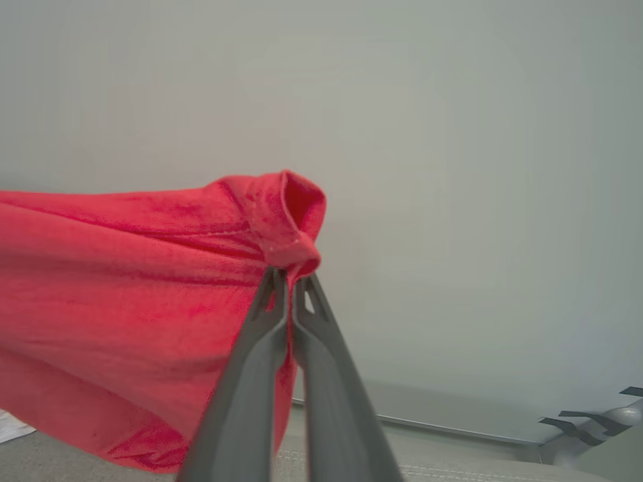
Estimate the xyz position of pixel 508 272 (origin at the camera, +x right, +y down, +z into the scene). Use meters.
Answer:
(0.175, 0.030, 0.334)

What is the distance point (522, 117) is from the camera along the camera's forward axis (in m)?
0.233

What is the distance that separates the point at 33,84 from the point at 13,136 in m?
0.060

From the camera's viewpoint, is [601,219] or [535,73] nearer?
[535,73]

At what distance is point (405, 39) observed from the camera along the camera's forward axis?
20.1 centimetres

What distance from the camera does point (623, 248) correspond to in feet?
1.021

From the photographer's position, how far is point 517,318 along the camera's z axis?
1.255 ft

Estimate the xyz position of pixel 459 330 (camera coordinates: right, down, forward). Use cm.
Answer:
(15.7, 10.3, 40.0)

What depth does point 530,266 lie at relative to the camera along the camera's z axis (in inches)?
12.88

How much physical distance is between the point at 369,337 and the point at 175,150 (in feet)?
0.990

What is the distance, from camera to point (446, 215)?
289 mm

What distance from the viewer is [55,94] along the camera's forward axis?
21.6cm

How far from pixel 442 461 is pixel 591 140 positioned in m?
0.293

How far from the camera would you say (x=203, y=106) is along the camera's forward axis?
22.5 centimetres

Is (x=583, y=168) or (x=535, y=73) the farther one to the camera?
(x=583, y=168)

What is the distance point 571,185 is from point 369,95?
0.172 m

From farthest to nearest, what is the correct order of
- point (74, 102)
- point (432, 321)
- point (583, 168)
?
point (432, 321) > point (583, 168) > point (74, 102)

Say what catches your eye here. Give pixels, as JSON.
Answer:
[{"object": "red jersey T-shirt", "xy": [52, 281]}]
